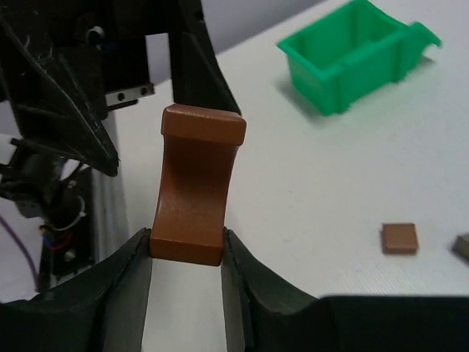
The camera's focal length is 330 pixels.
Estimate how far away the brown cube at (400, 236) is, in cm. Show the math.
True size: about 3.2 cm
Edges: (400, 223), (400, 253)
Size in pixels = 253 - 223 = 30 px
Distance = focal length * true size / size in pixels = 330 * 3.2 / 30 = 35.2 cm
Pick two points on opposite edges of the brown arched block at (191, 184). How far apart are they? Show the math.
True size: about 2.8 cm
Edges: (161, 180), (227, 190)
Size in pixels = sqrt((227 - 161)^2 + (190 - 180)^2) = 67 px
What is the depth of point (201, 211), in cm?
13.4
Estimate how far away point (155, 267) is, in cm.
43.7
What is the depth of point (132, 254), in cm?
10.9
